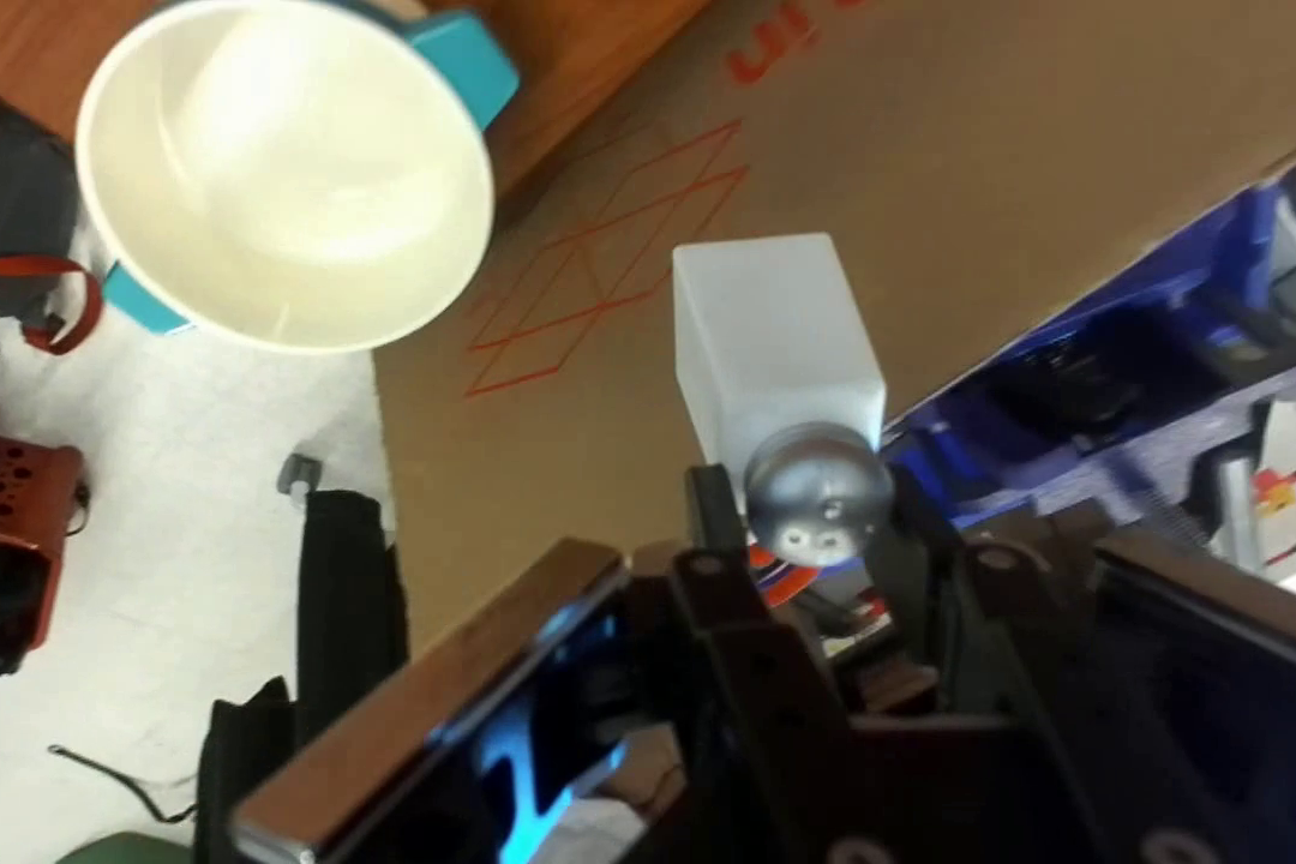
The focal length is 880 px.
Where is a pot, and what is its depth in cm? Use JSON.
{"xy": [293, 180], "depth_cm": 33.7}
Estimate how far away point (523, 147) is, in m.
0.345
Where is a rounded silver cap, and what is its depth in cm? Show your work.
Pixel: (815, 491)
Opposite edges: (744, 495), (893, 495)
Size in pixels = 893 - 744 = 149 px
True size: about 2.5 cm
Distance from the camera = focal length * true size / size in pixels = 880 * 2.5 / 149 = 14.8 cm
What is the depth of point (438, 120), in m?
0.289
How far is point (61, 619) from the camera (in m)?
1.561
